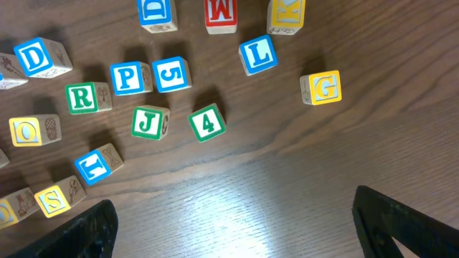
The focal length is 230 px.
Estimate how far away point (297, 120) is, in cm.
26.3
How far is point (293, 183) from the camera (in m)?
0.275
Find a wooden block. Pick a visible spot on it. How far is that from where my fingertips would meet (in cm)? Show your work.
Where the fingertips would meet: at (226, 213), depth: about 9.5 cm
Wooden block: at (320, 84), depth: about 22.6 cm
Forward = object depth - fingertip depth = 22.6 - 9.5 = 13.1 cm
Right of the fingertips: about 9.1 cm
Down from the fingertips: about -7.7 cm
Total distance = sqrt(forward^2 + right^2 + down^2) = sqrt(13.1^2 + 9.1^2 + (-7.7)^2) = 17.7 cm
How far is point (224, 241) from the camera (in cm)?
28.7
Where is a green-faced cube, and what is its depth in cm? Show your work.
Position in the image: (88, 94)
Edges: (86, 82), (90, 112)
Size in the image = sqrt((90 - 86)^2 + (112 - 82)^2) = 30 px
True size: about 3.0 cm
Depth = focal length * true size / size in the image = 230 * 3.0 / 30 = 23.0 cm
